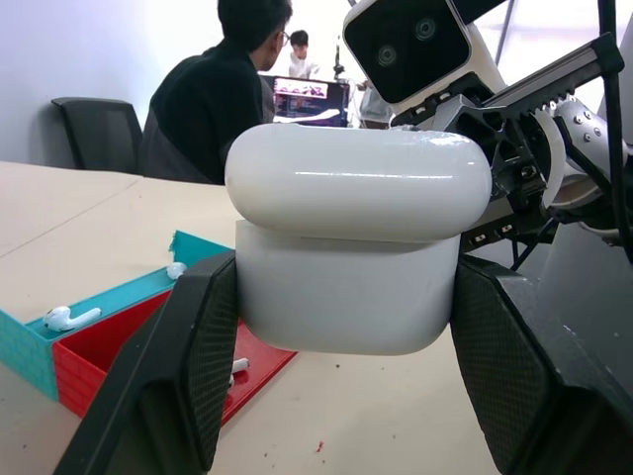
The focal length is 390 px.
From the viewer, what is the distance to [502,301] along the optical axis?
72 millimetres

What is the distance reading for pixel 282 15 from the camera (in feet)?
3.14

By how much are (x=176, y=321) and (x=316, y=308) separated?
0.03 meters

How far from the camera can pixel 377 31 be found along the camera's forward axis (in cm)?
15.9

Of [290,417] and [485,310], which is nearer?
[485,310]

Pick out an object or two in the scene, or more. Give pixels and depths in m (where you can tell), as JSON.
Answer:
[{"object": "white case", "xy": [358, 235], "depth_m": 0.077}, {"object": "person", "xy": [214, 110]}]

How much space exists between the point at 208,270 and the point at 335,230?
0.096 ft

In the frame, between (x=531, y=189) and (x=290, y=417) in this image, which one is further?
(x=290, y=417)

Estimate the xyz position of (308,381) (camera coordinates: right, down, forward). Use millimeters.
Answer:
(-5, 95, 260)

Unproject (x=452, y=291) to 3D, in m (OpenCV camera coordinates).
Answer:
(0.032, 0.012, 0.091)

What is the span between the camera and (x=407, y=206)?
73 millimetres

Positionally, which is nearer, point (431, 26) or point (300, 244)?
point (300, 244)

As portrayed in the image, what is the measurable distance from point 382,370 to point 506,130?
19.8cm

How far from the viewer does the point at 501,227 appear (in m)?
0.15

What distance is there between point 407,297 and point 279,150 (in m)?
0.04

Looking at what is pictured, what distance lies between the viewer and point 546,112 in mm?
138

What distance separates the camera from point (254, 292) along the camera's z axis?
0.09 metres

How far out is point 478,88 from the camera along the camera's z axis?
156mm
